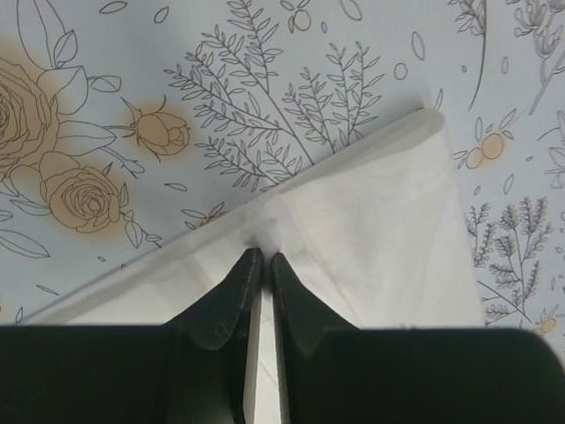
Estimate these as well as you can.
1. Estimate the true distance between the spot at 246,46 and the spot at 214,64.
1.3 cm.
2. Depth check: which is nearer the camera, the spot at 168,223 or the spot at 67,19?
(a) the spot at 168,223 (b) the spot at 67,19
b
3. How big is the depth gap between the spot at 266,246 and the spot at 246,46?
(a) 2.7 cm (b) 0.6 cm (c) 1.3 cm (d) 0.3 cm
a
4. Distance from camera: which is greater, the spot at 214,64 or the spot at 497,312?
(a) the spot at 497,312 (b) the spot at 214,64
a
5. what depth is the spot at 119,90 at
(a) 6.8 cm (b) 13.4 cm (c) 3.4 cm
b
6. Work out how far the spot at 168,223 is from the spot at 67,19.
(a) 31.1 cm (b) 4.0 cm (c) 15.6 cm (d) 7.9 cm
d
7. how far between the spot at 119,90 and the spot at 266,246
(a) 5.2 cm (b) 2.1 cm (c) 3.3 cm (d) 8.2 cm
d
